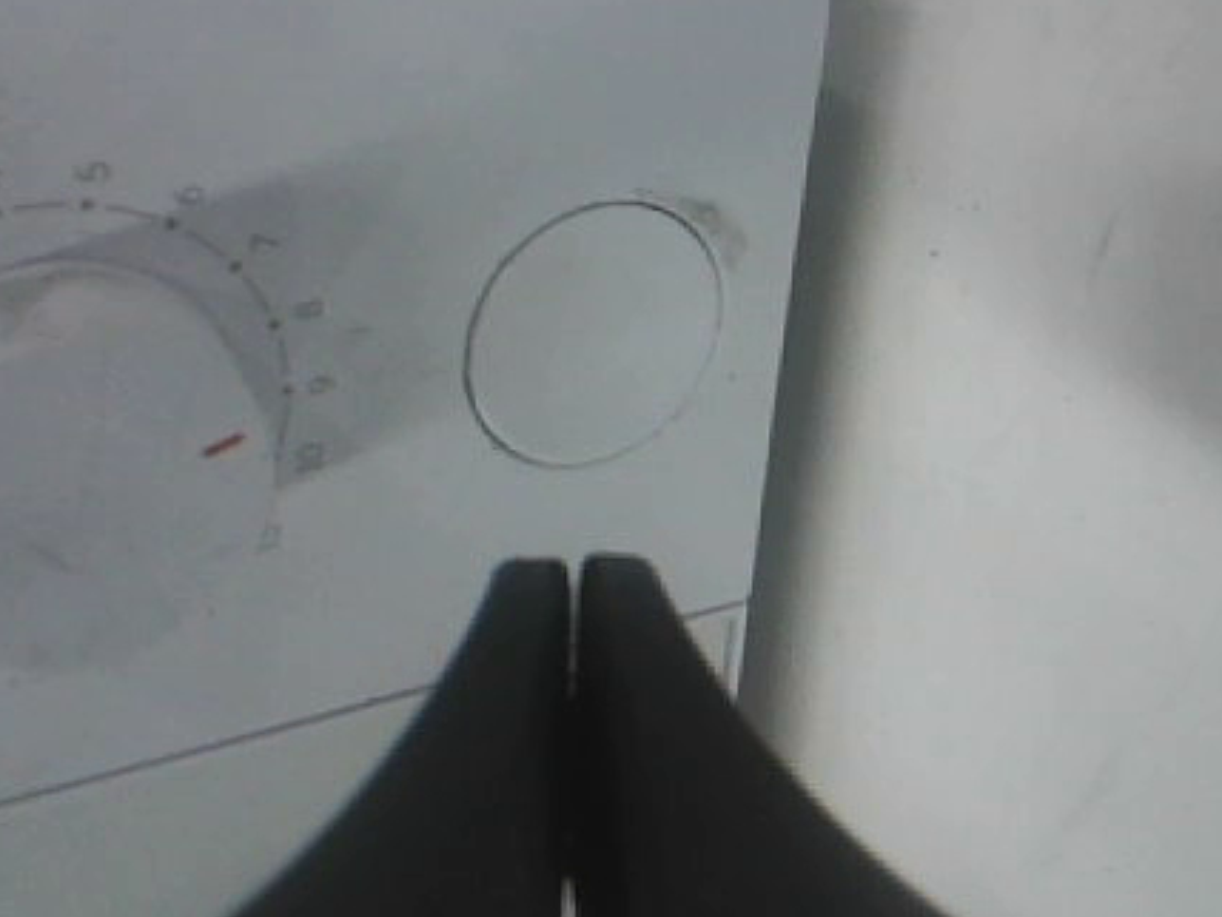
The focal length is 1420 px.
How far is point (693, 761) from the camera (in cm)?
8.5
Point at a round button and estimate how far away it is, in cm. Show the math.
Pixel: (593, 334)
Edge pixels: (474, 414), (715, 253)
Span in pixels = sqrt((715 - 474)^2 + (414 - 253)^2) = 290 px
True span: about 3.8 cm
Depth = focal length * true span / span in pixels = 1420 * 3.8 / 290 = 18.6 cm
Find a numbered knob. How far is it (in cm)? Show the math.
Pixel: (66, 474)
Edge pixels: (66, 263), (66, 664)
Span in pixels = 664 - 263 = 401 px
True span: about 4.2 cm
Depth = focal length * true span / span in pixels = 1420 * 4.2 / 401 = 14.9 cm
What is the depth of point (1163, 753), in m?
0.16
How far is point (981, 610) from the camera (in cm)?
18.5
